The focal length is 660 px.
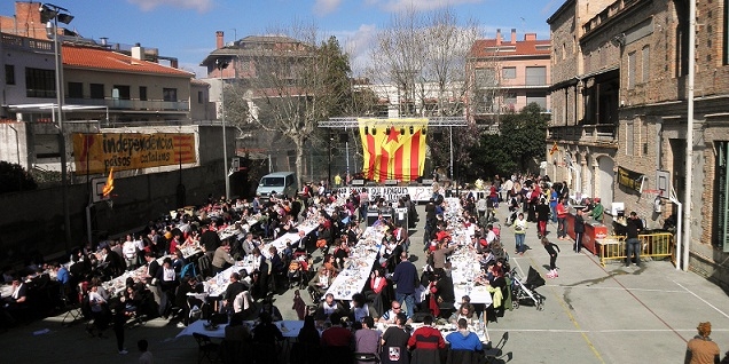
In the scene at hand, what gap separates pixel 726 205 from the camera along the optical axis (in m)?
16.9

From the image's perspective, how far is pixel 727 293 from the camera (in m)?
16.2

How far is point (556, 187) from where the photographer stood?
34.4 metres

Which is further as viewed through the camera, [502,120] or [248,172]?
[502,120]

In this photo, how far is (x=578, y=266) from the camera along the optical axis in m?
19.7

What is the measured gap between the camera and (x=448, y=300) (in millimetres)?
13703

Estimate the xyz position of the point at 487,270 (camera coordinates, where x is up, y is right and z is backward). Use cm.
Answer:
(-208, 289, -1537)

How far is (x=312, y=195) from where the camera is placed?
1369 inches

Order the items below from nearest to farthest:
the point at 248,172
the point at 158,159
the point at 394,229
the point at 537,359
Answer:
the point at 537,359 → the point at 394,229 → the point at 158,159 → the point at 248,172

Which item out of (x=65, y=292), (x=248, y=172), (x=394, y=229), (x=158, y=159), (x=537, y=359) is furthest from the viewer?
(x=248, y=172)

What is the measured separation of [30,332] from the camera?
14.4 meters

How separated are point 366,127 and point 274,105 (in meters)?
11.2

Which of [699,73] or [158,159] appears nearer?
[699,73]

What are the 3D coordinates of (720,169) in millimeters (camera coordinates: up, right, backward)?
(316, 9358, -17234)

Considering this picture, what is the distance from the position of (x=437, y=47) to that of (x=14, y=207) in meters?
29.2

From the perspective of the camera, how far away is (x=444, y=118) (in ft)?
116

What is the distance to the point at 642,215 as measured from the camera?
23.7m

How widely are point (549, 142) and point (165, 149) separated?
80.7 ft

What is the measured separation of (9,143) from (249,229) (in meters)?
10.3

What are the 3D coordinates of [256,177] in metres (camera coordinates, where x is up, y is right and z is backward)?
(0.26, -7.09, -42.91)

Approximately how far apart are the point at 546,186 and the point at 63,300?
25965mm

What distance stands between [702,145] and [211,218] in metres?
16.4

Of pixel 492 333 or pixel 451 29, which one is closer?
pixel 492 333
